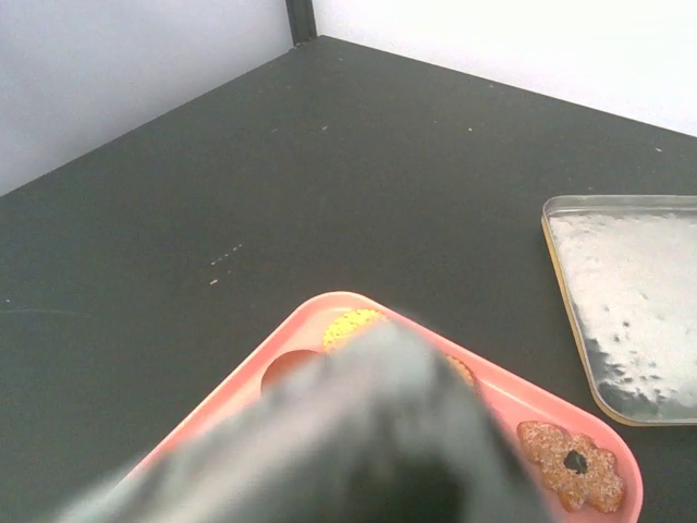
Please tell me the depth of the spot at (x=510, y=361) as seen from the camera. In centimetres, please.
28.8 centimetres.
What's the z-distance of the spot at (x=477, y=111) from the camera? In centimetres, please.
50.3 centimetres.
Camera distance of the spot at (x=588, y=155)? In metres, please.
0.430 metres.
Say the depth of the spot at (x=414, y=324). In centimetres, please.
31.7 centimetres.
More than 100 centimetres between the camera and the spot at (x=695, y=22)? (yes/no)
No.
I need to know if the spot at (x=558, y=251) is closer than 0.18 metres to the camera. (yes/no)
No.
